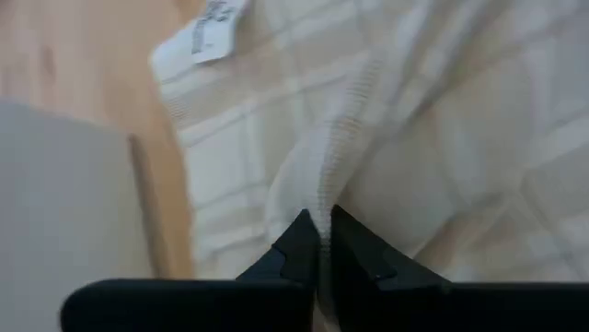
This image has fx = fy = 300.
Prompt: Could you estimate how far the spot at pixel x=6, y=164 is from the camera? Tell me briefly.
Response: Along the camera's viewing axis, the spot at pixel x=6, y=164 is 143 mm out.

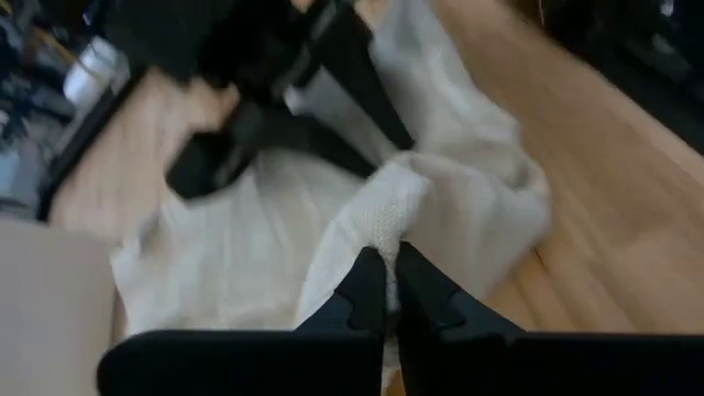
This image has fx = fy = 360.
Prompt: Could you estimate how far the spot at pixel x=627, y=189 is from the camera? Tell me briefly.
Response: Along the camera's viewing axis, the spot at pixel x=627, y=189 is 139 mm out.

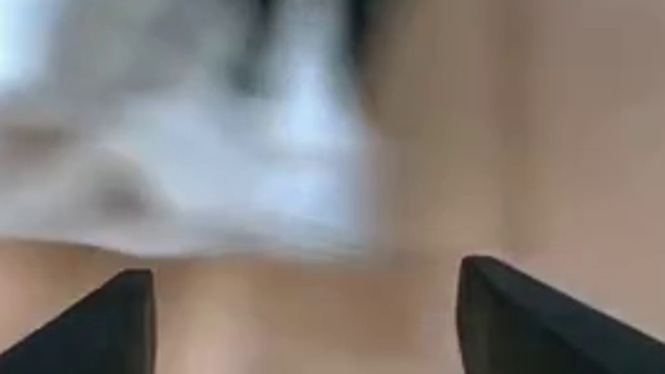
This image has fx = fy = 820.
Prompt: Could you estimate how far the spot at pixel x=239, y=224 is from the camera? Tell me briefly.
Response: Along the camera's viewing axis, the spot at pixel x=239, y=224 is 125 mm out.

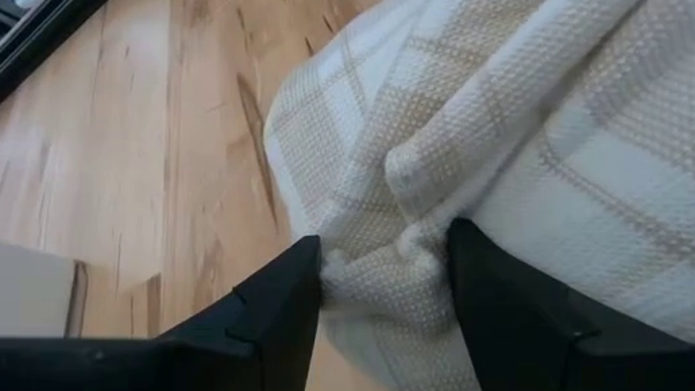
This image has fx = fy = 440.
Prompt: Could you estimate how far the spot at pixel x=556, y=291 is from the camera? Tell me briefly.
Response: Along the camera's viewing axis, the spot at pixel x=556, y=291 is 75 mm out.

